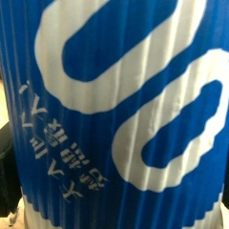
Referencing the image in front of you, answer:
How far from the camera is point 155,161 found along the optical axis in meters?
0.050

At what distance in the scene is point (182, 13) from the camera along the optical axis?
41 millimetres

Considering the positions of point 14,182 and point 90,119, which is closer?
point 90,119

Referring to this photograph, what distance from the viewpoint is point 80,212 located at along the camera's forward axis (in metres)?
0.055

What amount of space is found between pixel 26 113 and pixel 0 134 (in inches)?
1.15

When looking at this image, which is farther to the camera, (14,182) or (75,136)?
(14,182)

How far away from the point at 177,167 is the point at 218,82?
2.2cm

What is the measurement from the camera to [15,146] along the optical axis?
0.191 feet

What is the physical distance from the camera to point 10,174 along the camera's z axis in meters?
0.066

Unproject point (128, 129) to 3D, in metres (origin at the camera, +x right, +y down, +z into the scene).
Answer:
(0.003, 0.003, 0.047)

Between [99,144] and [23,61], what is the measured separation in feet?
0.084

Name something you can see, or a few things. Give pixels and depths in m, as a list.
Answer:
- cup (119, 110): 0.046 m

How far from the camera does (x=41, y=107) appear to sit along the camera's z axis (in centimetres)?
4.8

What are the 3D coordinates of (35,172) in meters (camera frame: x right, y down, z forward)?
(-0.022, 0.016, 0.055)

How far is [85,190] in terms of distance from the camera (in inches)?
2.07

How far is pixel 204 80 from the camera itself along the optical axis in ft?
0.153

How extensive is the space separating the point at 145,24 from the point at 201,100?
21 millimetres
